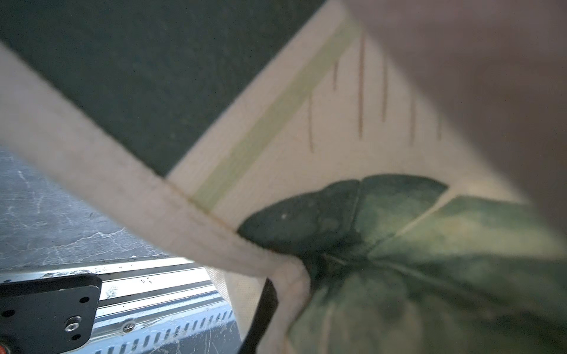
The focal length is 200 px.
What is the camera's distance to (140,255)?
191mm

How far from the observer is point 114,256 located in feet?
0.586

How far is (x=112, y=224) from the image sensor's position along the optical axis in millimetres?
168

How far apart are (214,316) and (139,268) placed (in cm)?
14.6

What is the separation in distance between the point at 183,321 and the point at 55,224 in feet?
0.610

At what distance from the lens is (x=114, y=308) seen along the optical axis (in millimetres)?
197

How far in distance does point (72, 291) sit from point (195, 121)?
212 millimetres

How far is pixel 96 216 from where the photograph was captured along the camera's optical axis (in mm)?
159

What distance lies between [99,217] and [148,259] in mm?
62

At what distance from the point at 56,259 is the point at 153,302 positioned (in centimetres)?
10.2

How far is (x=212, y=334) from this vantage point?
0.300m

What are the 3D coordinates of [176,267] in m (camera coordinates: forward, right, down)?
(0.219, -0.118, 0.099)

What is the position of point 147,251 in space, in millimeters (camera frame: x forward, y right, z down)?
(194, -133, 73)

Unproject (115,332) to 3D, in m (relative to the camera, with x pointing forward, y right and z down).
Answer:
(0.207, -0.175, 0.158)

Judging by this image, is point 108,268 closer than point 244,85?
No

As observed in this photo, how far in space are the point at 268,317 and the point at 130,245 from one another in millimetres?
175

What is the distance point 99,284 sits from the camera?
17.6 centimetres

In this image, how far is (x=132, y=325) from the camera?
0.706ft

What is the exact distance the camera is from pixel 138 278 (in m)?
0.199
